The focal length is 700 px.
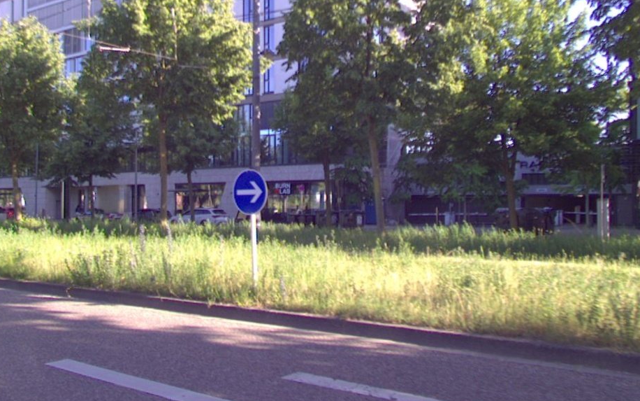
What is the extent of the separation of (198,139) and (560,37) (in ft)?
67.4

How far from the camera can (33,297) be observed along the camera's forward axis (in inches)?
417

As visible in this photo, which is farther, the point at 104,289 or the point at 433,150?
the point at 433,150

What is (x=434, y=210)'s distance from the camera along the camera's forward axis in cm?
6032

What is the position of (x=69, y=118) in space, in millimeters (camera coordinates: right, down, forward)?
(-12196, -3859, 33020)

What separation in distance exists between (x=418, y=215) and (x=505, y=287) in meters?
62.6

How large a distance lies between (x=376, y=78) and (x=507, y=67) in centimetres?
835

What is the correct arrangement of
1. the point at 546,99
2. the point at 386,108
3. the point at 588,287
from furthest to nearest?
the point at 546,99
the point at 386,108
the point at 588,287

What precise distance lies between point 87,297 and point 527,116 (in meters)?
22.8

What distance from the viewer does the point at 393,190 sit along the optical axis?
188 feet

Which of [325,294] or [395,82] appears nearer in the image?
[325,294]

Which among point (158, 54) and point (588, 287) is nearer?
point (588, 287)

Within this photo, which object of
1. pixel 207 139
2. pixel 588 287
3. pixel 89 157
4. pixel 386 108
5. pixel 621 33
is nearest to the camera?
pixel 588 287

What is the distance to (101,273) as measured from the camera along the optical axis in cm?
1043

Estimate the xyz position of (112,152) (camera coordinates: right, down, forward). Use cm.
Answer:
(-1413, -312, 4643)

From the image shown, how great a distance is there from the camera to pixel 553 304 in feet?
22.3

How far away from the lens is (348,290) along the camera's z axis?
28.5ft

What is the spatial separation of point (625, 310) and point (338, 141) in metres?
29.5

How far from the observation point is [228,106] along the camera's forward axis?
3062cm

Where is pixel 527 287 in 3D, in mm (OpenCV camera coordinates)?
(2200, 898, 7692)

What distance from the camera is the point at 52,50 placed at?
3293 cm

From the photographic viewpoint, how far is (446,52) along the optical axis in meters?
20.2

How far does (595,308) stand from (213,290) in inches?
182
